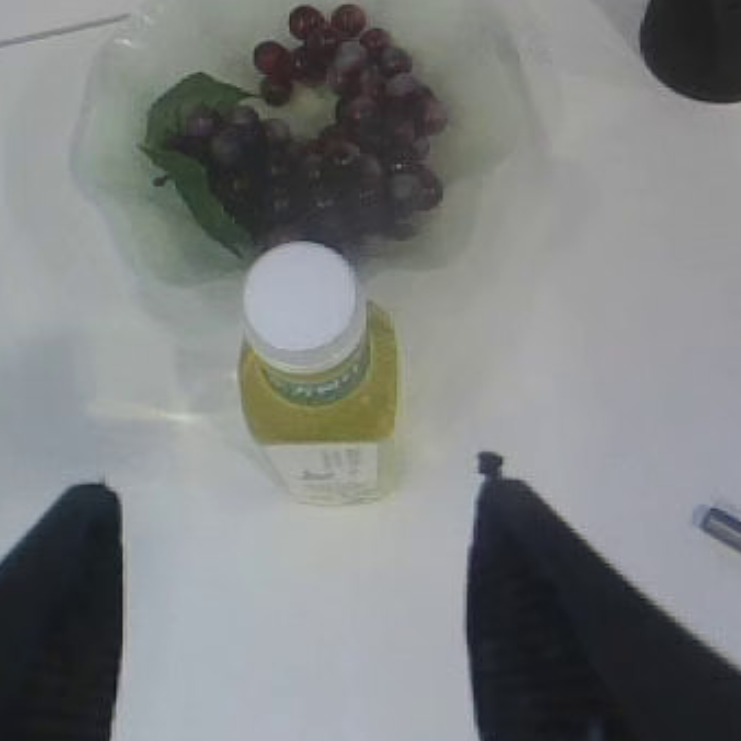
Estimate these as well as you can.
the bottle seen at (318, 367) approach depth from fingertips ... 21.5 cm
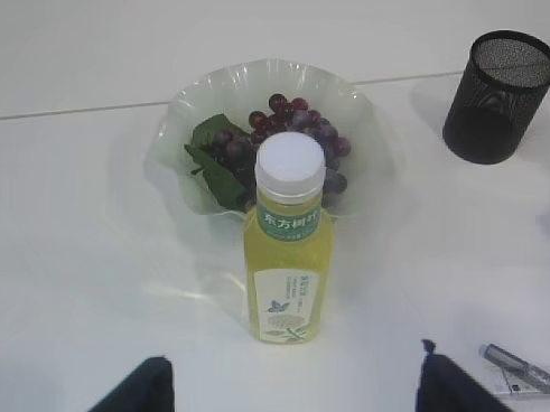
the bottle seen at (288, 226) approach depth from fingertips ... 21.7 cm
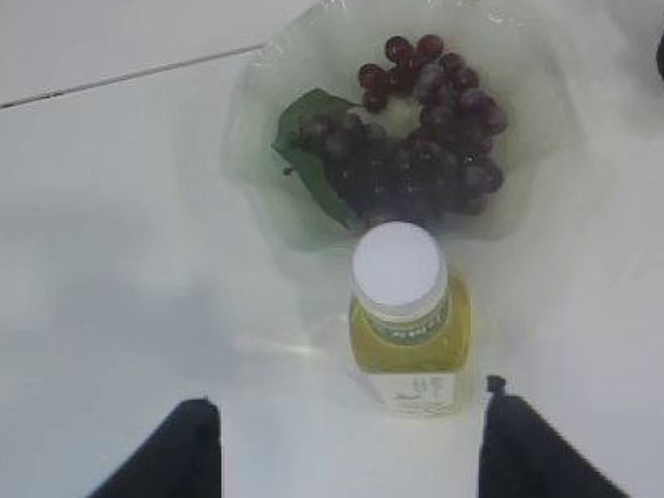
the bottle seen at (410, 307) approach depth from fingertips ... 20.1 cm
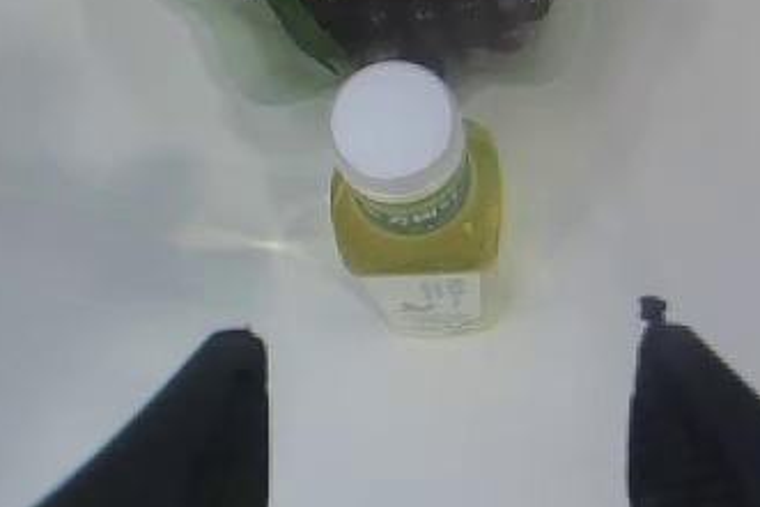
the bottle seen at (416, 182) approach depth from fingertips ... 20.2 cm
